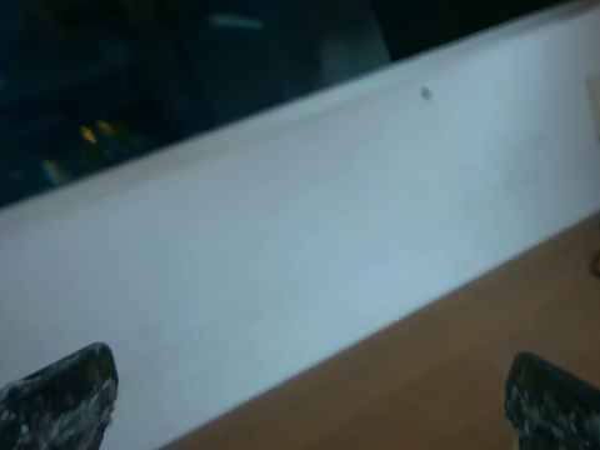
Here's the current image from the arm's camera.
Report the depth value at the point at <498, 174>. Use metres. I'd say 0.700 metres.
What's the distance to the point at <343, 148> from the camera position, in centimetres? I'd say 62.0 centimetres.
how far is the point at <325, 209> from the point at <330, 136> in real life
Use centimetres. Around 11.0 centimetres.
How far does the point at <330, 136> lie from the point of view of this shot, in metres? 0.613 metres, roughly.
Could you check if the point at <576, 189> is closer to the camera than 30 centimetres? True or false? false
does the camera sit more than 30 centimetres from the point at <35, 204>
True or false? true
